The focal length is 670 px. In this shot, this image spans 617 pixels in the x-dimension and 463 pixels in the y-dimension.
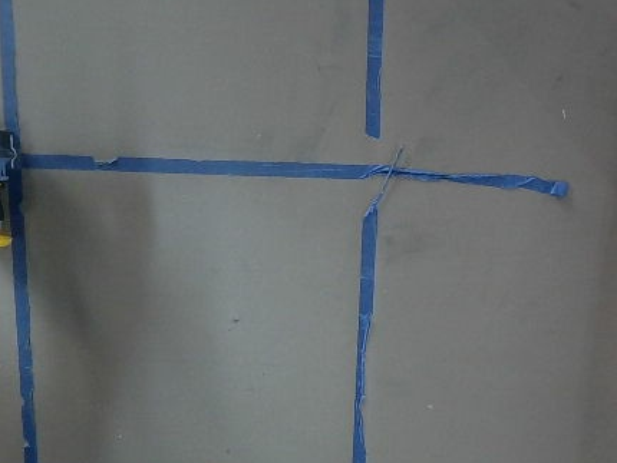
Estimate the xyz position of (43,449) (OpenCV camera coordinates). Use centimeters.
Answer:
(-19.4, 16.1, 50.3)

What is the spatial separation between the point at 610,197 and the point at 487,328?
0.124 metres

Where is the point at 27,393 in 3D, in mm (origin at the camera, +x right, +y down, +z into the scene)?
(-202, 118, 497)

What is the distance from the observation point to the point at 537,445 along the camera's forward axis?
1.541 feet

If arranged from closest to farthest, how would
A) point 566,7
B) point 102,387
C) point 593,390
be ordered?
point 566,7 < point 593,390 < point 102,387

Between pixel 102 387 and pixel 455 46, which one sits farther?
pixel 102 387

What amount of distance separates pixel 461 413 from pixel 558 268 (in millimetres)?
126

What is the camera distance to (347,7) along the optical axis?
437 millimetres

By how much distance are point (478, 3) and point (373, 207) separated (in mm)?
149

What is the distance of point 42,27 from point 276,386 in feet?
0.945

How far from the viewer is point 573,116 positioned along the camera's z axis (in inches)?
17.10

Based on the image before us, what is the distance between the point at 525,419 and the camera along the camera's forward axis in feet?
1.535

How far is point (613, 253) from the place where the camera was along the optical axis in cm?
44.5

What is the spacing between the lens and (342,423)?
480mm

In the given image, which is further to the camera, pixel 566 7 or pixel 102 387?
pixel 102 387

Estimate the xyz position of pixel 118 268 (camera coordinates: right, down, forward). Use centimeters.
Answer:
(-13.2, 2.6, 47.8)

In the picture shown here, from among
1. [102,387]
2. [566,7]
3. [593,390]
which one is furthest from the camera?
[102,387]

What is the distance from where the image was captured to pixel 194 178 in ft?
1.520

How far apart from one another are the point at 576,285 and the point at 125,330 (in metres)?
0.319

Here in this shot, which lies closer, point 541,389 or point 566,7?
point 566,7

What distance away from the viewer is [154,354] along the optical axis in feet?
1.590

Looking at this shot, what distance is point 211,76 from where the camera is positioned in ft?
1.483

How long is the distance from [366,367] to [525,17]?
26.1 cm
